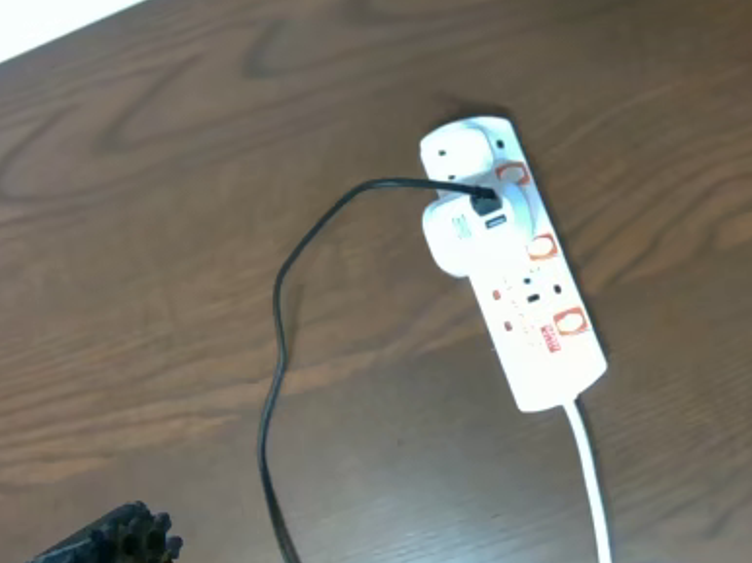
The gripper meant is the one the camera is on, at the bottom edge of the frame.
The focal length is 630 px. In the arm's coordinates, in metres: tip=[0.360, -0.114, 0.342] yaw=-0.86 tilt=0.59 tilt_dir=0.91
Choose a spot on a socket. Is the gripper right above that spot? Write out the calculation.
Socket: at (523, 289)
Spot straight below the gripper: (521, 429)
Gap right in the picture ~ 0.003 m
Gap up in the picture ~ 0.094 m
Picture right, in the arm's axes = (cos(yaw), sin(yaw)) = (cos(-0.86), sin(-0.86)) = (0.652, -0.758)
Picture up, in the arm's axes = (-sin(yaw), cos(yaw)) = (0.758, 0.652)
Move = gap right * picture right + gap up * picture up = 0.003 * (0.652, -0.758) + 0.094 * (0.758, 0.652) = (0.073, 0.059) m
New position = tip + move = (0.360, -0.114) + (0.073, 0.059) = (0.433, -0.055) m
Distance to move = sqrt(0.073**2 + 0.059**2) = 0.094 m
Lined up (within 0.02 m)? 0.094 >= 0.02, so no
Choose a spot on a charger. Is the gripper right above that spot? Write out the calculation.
Charger: at (452, 236)
Spot straight below the gripper: (521, 429)
Gap right in the picture ~ -0.040 m
Gap up in the picture ~ 0.123 m
Picture right, in the arm's axes = (cos(yaw), sin(yaw)) = (cos(-0.86), sin(-0.86)) = (0.652, -0.758)
Picture up, in the arm's axes = (-sin(yaw), cos(yaw)) = (0.758, 0.652)
Move = gap right * picture right + gap up * picture up = -0.040 * (0.652, -0.758) + 0.123 * (0.758, 0.652) = (0.067, 0.111) m
New position = tip + move = (0.360, -0.114) + (0.067, 0.111) = (0.427, -0.003) m
Distance to move = sqrt(0.067**2 + 0.111**2) = 0.130 m
Lined up (within 0.02 m)? 0.130 >= 0.02, so no
